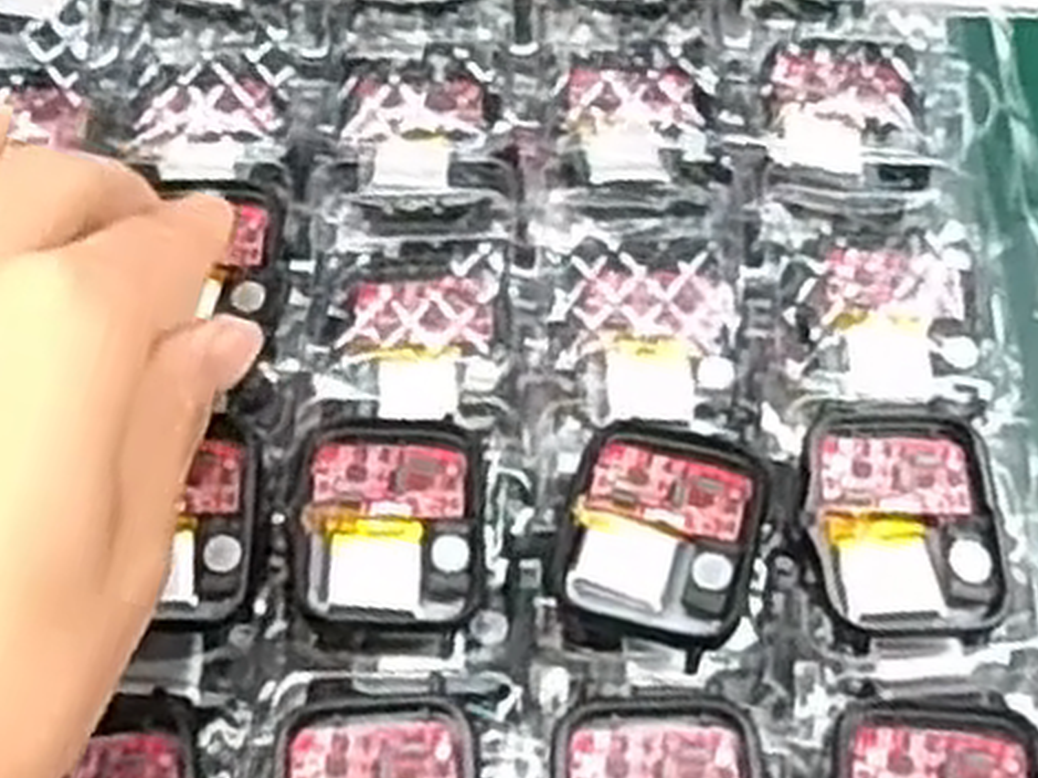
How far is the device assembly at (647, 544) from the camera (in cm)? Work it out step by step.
Endpoints: (655, 425), (610, 649)
Real size: about 4.5 cm
Size in pixels = sqrt((655 - 610)^2 + (649 - 425)^2) = 228 px
Focal length: about 1530 px
Depth = focal length * real size / size in pixels = 1530 * 4.5 / 228 = 30.2 cm
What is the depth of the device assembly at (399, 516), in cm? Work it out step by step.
Endpoints: (384, 423), (384, 635)
Real size: about 4.2 cm
Size in pixels = 635 - 423 = 212 px
Depth = focal length * real size / size in pixels = 1530 * 4.2 / 212 = 30.3 cm
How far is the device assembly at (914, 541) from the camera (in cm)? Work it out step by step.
Endpoints: (902, 412), (902, 637)
Real size: about 4.4 cm
Size in pixels = 637 - 412 = 225 px
Depth = focal length * real size / size in pixels = 1530 * 4.4 / 225 = 29.9 cm
